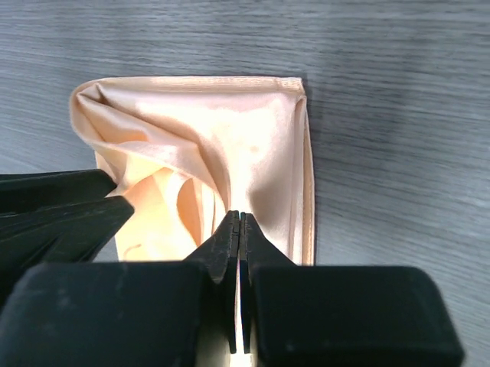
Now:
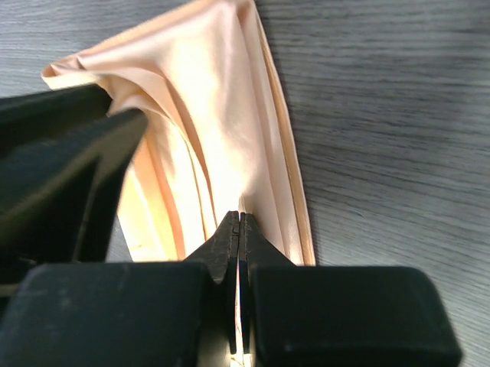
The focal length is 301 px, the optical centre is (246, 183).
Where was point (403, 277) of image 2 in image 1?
on the gripper
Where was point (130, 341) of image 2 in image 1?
on the gripper
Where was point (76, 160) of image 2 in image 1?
moved
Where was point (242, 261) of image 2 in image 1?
on the gripper
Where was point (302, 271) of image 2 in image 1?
on the gripper
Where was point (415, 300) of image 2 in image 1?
on the gripper
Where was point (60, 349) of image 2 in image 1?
on the gripper
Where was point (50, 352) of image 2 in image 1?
on the gripper
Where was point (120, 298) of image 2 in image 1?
on the gripper
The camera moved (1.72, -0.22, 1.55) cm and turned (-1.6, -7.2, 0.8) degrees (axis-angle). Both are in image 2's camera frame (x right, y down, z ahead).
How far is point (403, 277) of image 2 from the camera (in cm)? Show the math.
Match in image 1: it moves with the camera, so can't triangulate
Depth by eye ~ 3.4 cm
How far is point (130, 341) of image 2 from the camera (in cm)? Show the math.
Match in image 1: it moves with the camera, so can't triangulate
Depth by eye ~ 3.0 cm
